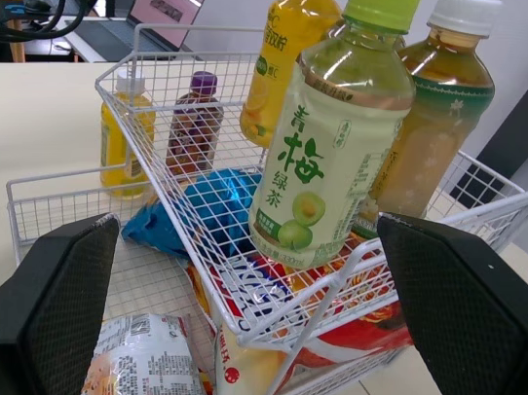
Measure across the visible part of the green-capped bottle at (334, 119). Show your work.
Physical size ≈ 5.5 cm
Endpoints: (286, 96), (389, 146)
Size in pixels = √((389 − 286)² + (146 − 96)²) = 114 px
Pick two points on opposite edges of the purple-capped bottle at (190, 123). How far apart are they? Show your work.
Physical size ≈ 5.4 cm
Endpoints: (172, 119), (218, 129)
Size in pixels = √((218 − 172)² + (129 − 119)²) = 47 px
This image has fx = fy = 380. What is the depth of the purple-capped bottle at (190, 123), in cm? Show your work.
Distance = focal length × physical size / size in pixels = 380 × 5.4 / 47 = 43.7 cm
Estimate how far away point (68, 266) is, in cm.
7.0
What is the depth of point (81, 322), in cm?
7.5
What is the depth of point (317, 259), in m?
0.216
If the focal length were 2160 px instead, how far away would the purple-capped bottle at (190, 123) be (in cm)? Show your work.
Distance = focal length × physical size / size in pixels = 2160 × 5.4 / 47 = 248.2 cm
